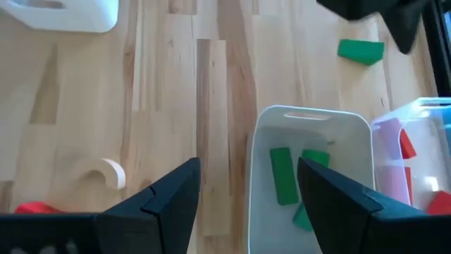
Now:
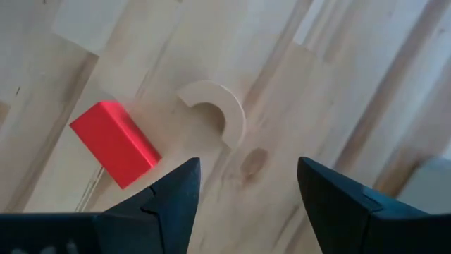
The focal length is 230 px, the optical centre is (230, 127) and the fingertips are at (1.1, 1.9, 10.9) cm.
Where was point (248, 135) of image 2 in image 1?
[133, 177]
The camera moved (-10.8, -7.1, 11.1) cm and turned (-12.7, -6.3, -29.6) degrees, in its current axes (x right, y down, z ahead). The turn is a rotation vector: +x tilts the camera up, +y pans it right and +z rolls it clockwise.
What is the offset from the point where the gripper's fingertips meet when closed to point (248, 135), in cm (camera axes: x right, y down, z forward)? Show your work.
In image 1: (133, 177)
Lens distortion: small
Corrected for the turn = (133, 177) rotated by (12.7, 6.3, 29.6) degrees = (162, 81)
Parallax in x = 162 - 248 = -86 px
Pixels from centre = 162 - 230 = -68 px
Depth = (focal length × move right - pixels from centre × move ahead) / parallax = (230 × (-10.8) - (-68) × 11.1) / (-86) = (-2484 - (-754.8)) / (-86) = -1729.2 / (-86) = 20.1 cm
Right of the camera = (x - centre x) × depth / focal length = (248 - 230) × 20.1 / 230 = 1.6 cm
Down from the camera = (y - centre y) × depth / focal length = (135 - 127) × 20.1 / 230 = 0.7 cm
From the fingertips = (right, down, depth) - fingertips = (1.6, 0.7, 20.1) - (1.1, 1.9, 10.9) = (0.5, -1.2, 9.2) cm
Between the fingers? no
